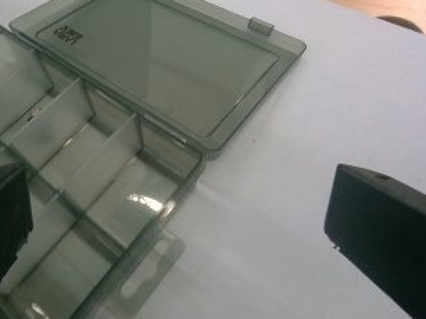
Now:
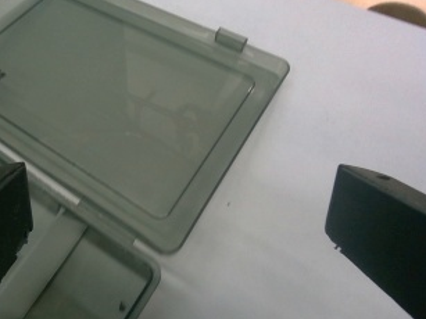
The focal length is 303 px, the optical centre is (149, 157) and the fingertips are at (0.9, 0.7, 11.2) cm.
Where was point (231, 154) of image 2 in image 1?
[256, 101]
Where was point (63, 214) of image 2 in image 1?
[135, 117]
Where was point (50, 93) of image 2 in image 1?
[117, 52]
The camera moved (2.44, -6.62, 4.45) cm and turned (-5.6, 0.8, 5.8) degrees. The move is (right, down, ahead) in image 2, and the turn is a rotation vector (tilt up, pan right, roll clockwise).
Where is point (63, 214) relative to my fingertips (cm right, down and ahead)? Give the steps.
Match in image 1: (135, 117)
Lens distortion: small
With the camera's turn undone = (135, 117) rotated by (5.6, -0.8, -5.8) degrees = (125, 88)
Shift in y = 88 - 214 = -126 px
Pixels from centre = 88 - 157 = -69 px
Depth = (focal length * move down - pixels from centre * move ahead) / shift = (303 * (-6.62) - (-69) * 4.45) / (-126) = (-2005.86 - (-307.05)) / (-126) = -1698.81 / (-126) = 13.5 cm
Right of the camera = (x - centre x) * depth / focal length = (63 - 149) * 13.5 / 303 = -3.8 cm
Down from the camera = (y - centre y) * depth / focal length = (214 - 157) * 13.5 / 303 = 2.5 cm
From the fingertips = (right, down, depth) - fingertips = (-3.8, 2.5, 13.5) - (0.9, 0.7, 11.2) = (-4.7, 1.8, 2.3) cm
Would the fingertips close on that exact spot? no
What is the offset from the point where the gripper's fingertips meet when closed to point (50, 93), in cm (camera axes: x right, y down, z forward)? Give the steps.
Match in image 1: (117, 52)
Lens distortion: small
With the camera's turn undone = (117, 52) rotated by (5.6, -0.8, -5.8) degrees = (99, 22)
Shift in y = 22 - 93 = -71 px
Pixels from centre = 22 - 157 = -135 px
Depth = (focal length * move down - pixels from centre * move ahead) / shift = (303 * (-6.62) - (-135) * 4.45) / (-71) = (-2005.86 - (-600.75)) / (-71) = -1405.11 / (-71) = 19.8 cm
Right of the camera = (x - centre x) * depth / focal length = (50 - 149) * 19.8 / 303 = -6.5 cm
Down from the camera = (y - centre y) * depth / focal length = (93 - 157) * 19.8 / 303 = -4.2 cm
From the fingertips = (right, down, depth) - fingertips = (-6.5, -4.2, 19.8) - (0.9, 0.7, 11.2) = (-7.4, -4.9, 8.6) cm
Would the fingertips close on that exact spot? no
